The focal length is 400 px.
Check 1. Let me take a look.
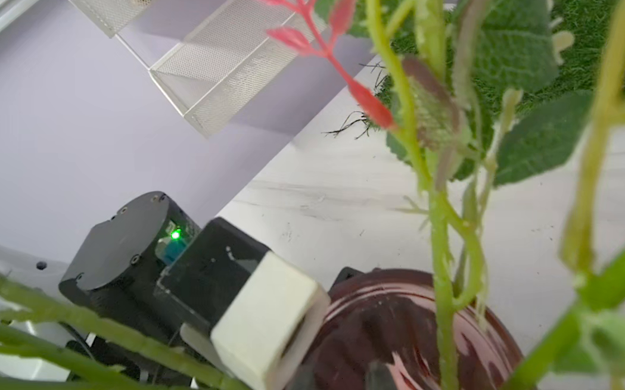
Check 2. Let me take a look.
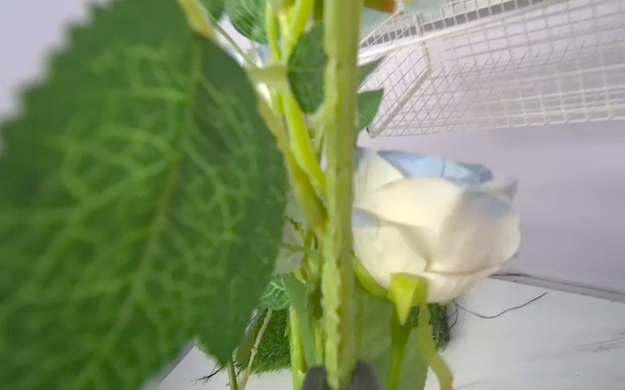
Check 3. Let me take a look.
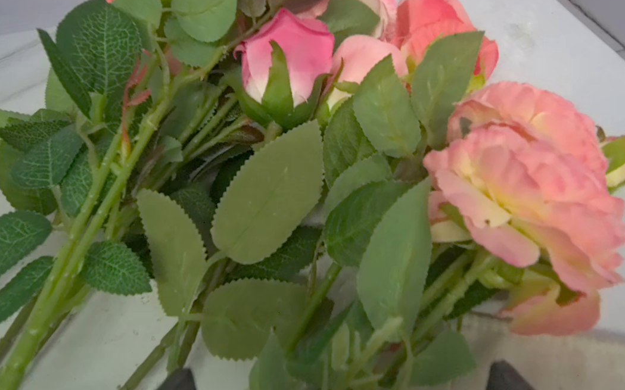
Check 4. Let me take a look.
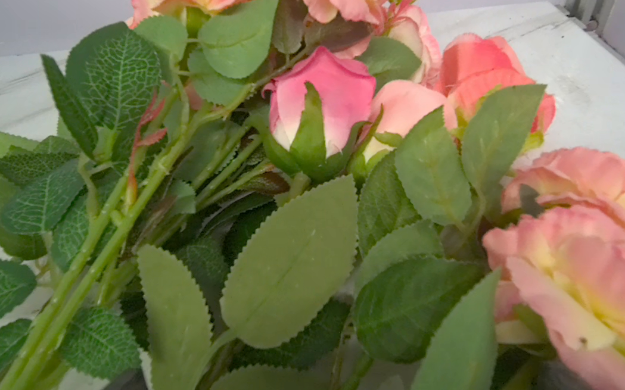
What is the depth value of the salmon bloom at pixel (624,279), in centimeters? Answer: About 9.7 centimetres.
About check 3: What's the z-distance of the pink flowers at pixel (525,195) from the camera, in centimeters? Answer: About 12.8 centimetres.
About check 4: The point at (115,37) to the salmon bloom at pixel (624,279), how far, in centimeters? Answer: About 20.3 centimetres.
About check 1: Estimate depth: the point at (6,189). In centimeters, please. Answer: About 62.5 centimetres.
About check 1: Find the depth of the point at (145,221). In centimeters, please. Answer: About 21.8 centimetres.
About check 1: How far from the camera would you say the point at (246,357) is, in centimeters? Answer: About 12.1 centimetres.
